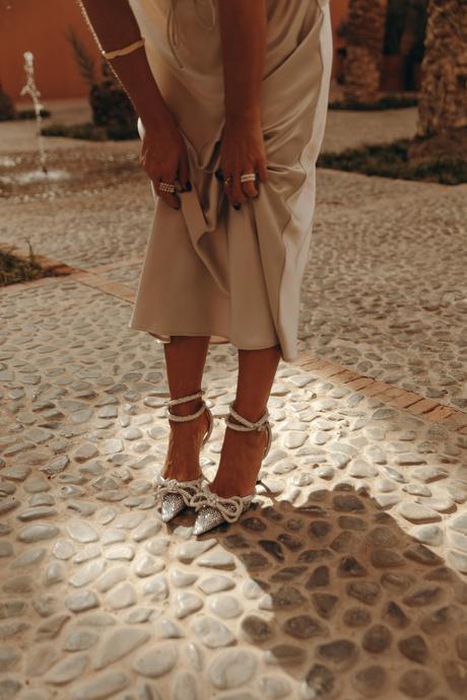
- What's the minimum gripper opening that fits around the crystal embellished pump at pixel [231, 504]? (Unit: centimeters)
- 7.7 centimeters.
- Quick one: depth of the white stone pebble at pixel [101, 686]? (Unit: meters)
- 1.399 meters.
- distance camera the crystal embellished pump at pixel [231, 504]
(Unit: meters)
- 1.686 meters.
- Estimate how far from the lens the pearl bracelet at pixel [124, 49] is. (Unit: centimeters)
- 157.3 centimeters.
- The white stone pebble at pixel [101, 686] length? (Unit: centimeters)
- 7.8 centimeters.
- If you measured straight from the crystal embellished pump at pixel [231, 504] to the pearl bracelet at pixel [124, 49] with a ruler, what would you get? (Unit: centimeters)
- 71.9 centimeters.
